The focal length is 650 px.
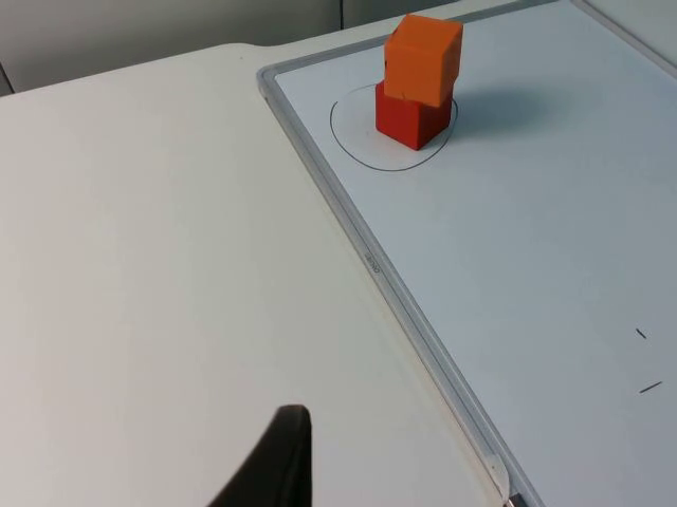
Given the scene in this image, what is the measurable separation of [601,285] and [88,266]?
0.394m

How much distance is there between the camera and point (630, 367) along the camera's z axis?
1.423 ft

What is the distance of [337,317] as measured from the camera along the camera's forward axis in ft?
1.559

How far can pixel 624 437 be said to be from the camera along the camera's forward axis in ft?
1.318

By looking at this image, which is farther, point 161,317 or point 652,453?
point 161,317

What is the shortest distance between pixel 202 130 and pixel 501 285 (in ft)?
1.077

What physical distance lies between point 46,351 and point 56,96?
0.330 metres

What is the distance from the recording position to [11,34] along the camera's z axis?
2.316ft

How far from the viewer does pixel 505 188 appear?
0.552 m

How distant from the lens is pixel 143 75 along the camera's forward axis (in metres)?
0.700

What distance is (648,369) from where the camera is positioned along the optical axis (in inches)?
17.00

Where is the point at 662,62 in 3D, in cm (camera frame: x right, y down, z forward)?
(32.8, -20.7, 66.9)

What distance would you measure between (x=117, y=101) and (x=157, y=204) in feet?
0.560

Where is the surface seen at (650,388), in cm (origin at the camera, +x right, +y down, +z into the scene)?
(19.9, 7.9, 42.3)

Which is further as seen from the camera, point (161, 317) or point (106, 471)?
point (161, 317)

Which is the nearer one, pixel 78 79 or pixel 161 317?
pixel 161 317

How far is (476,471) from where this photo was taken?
39.5cm

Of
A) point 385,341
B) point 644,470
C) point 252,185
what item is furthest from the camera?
point 252,185

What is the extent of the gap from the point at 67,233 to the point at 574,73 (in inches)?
19.93

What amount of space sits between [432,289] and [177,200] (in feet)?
0.782

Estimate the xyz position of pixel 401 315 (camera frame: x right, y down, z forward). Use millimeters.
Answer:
(43, 36, 471)

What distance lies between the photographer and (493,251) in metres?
0.506

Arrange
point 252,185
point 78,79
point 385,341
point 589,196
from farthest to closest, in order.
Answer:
point 78,79 > point 252,185 > point 589,196 > point 385,341
